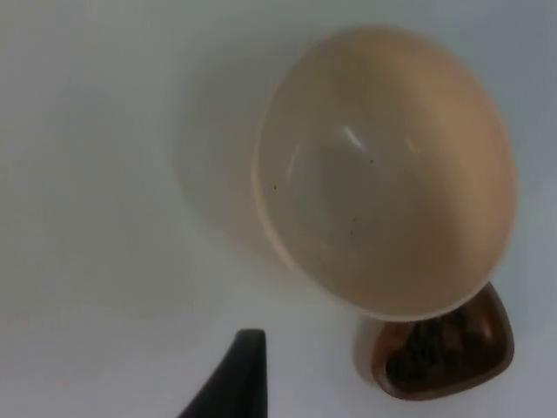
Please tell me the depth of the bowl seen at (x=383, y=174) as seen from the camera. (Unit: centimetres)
Approximately 33.7 cm.
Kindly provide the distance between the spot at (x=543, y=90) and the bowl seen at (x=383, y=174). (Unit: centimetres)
Approximately 15.7 cm.
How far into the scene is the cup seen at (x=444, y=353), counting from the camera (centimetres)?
Approximately 32.5 cm.
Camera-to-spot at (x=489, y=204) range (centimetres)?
Approximately 28.9 cm.
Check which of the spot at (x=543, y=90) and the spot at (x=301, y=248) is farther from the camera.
The spot at (x=543, y=90).
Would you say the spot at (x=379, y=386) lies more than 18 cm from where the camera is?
Yep.
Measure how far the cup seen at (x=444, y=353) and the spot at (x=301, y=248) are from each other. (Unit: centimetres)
Approximately 11.0 cm.
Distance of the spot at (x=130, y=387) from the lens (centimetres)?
Approximately 26.8 cm.
